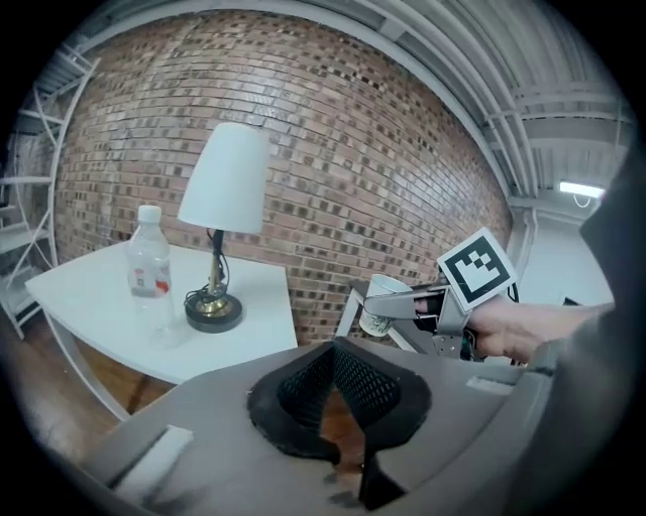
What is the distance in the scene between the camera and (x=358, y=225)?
802 mm

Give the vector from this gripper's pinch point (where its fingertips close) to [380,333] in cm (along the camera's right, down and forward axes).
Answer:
(8.1, 6.9, 12.0)

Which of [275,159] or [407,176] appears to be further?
[407,176]

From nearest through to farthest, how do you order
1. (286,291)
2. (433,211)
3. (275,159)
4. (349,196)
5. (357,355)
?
1. (357,355)
2. (286,291)
3. (275,159)
4. (349,196)
5. (433,211)

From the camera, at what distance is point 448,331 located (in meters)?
0.134

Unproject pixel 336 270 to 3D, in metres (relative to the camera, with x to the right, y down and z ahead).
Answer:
(0.057, 0.063, 0.840)

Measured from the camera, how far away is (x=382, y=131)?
68.0cm

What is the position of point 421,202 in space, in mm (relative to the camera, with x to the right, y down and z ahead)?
(634, -384, 886)

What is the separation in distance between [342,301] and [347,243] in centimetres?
36.4

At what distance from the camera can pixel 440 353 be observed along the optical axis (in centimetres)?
14.9

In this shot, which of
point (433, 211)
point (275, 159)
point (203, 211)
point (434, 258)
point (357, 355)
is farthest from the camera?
point (434, 258)

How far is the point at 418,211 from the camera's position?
898mm

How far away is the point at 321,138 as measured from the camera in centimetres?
61.6

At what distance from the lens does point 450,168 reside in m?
0.892

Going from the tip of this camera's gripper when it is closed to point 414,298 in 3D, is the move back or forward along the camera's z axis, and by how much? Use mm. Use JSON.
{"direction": "forward", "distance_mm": 60}

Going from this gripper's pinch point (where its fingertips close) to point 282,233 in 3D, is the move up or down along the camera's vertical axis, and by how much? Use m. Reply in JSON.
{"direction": "up", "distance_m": 0.177}

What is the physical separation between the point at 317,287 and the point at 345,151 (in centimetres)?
73.5

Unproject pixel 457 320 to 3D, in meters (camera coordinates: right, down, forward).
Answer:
(0.141, 0.066, 0.127)

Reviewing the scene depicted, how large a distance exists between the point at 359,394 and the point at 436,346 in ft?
0.506

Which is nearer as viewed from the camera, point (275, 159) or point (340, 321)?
point (275, 159)

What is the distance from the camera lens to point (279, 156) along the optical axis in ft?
1.942

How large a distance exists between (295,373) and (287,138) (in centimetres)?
81.1

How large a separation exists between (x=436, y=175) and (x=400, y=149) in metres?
0.374

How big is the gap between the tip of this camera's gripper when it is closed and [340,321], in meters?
0.924

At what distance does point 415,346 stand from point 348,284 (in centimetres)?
51.9

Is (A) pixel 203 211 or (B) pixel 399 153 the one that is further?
(B) pixel 399 153

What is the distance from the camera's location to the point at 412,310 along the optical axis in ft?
0.558
